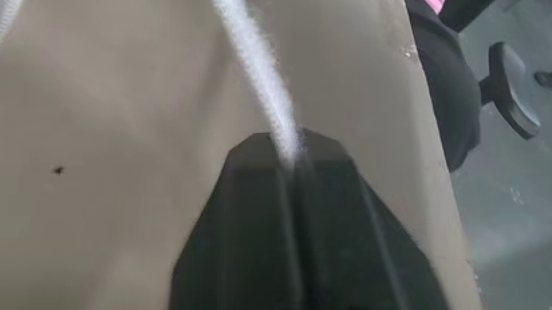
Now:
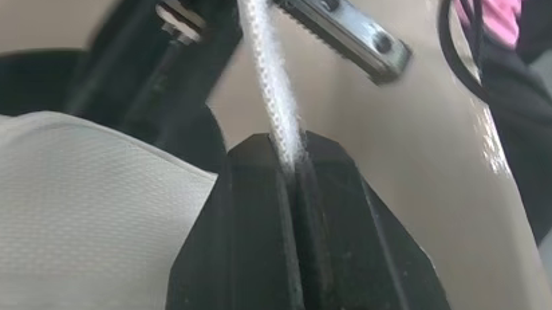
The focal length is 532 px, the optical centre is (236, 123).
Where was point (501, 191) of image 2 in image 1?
[406, 66]
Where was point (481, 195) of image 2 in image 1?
[382, 63]
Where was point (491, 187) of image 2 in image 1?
[394, 59]
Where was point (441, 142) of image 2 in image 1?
[343, 3]
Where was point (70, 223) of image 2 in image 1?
out of view
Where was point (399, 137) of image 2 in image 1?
out of view
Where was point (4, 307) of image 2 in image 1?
out of view
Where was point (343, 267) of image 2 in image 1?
on the gripper
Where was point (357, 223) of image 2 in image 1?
on the gripper
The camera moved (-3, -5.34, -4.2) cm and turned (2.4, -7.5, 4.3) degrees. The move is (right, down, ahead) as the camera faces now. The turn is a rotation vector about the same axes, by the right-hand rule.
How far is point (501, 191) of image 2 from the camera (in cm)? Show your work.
In image 1: (406, 66)
Lens distortion: small
Without the rotation = (406, 66) rotated by (-2.4, 7.5, -4.3) degrees = (481, 70)
Disparity in y = 70 − 191 = -121 px
Pixels from centre = 70 − 123 = -53 px
Depth = (focal length × move down − pixels from centre × move ahead) ÷ disparity = (532 × (-5.34) − (-53) × (-4.2)) ÷ (-121) = (-2840.88 − 222.6) ÷ (-121) = -3063.48 ÷ (-121) = 25.3 cm
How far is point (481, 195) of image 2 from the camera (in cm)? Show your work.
In image 1: (382, 63)
Lens distortion: small
Without the rotation = (382, 63) rotated by (-2.4, 7.5, -4.3) degrees = (455, 69)
Disparity in y = 69 − 195 = -126 px
Pixels from centre = 69 − 123 = -54 px
Depth = (focal length × move down − pixels from centre × move ahead) ÷ disparity = (532 × (-5.34) − (-54) × (-4.2)) ÷ (-126) = (-2840.88 − 226.8) ÷ (-126) = -3067.68 ÷ (-126) = 24.3 cm
